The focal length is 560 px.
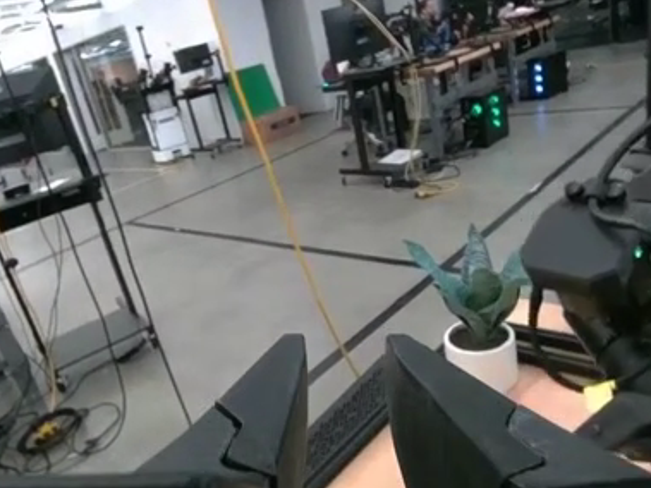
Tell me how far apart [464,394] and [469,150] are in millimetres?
5290

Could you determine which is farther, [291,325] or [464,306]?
[291,325]

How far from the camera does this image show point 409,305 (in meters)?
2.80

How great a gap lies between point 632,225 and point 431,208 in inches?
145.38

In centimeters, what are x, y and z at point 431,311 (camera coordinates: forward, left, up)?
(270.7, -50.8, -32.8)

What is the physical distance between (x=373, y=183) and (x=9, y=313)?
10.109 ft

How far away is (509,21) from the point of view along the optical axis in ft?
18.42

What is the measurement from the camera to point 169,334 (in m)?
2.99

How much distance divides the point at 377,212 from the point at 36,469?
275.9 cm

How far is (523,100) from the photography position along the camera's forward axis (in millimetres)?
6015

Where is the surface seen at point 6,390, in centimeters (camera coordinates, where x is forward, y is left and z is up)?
(256.3, 154.3, -70.9)

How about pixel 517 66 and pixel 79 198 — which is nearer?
pixel 79 198

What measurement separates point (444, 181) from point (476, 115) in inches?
35.90

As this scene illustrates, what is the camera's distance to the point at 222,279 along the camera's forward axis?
3.56 metres

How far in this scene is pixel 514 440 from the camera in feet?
0.22

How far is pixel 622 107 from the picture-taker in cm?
517.4

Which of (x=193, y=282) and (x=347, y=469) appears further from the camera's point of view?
(x=193, y=282)

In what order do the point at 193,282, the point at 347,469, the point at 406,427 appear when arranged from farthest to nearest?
the point at 193,282, the point at 347,469, the point at 406,427

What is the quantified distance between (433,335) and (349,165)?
289.3cm

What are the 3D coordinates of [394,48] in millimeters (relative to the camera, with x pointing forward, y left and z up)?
(4694, -564, 1620)

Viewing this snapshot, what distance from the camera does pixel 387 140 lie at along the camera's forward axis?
4.88m

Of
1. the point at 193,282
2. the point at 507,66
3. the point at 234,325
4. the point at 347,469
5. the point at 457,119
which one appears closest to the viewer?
the point at 347,469

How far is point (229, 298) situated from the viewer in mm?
3289
